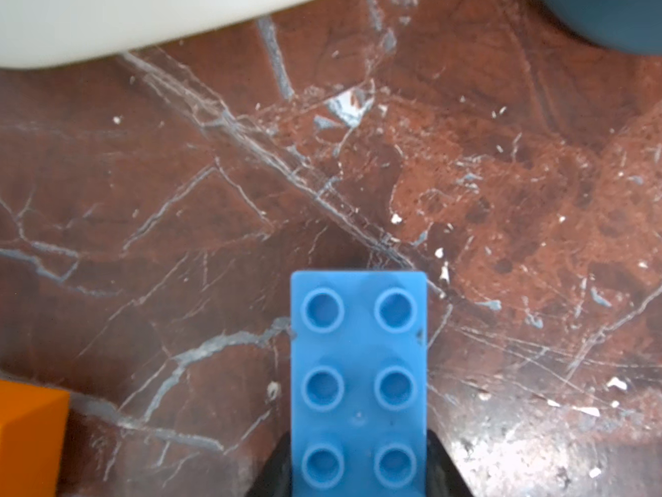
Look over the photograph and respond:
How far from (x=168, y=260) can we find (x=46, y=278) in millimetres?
35

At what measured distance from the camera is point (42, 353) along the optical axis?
0.103 metres

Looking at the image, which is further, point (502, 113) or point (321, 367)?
point (502, 113)

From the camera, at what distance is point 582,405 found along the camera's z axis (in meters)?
0.093

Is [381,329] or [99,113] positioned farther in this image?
[99,113]

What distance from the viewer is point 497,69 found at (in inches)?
3.77

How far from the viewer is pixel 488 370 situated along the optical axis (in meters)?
0.095

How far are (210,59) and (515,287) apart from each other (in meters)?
0.107

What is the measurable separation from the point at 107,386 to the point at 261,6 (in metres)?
0.106

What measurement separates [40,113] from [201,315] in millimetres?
69

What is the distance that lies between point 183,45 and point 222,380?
0.090 meters

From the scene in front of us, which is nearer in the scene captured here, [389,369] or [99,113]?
[389,369]

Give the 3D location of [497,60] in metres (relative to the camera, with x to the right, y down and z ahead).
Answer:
(0.049, -0.051, 0.096)

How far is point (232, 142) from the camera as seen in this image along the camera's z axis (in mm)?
100

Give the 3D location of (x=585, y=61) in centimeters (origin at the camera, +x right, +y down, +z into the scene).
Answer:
(7.5, -5.1, 9.4)

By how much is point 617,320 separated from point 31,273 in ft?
0.557

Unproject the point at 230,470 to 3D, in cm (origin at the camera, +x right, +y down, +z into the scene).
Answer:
(-2.8, 6.0, 9.9)

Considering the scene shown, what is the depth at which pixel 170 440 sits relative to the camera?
10.0 cm

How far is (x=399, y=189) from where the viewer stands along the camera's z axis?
9.7cm

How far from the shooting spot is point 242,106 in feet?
0.329

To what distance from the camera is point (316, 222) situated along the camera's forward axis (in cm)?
9.9
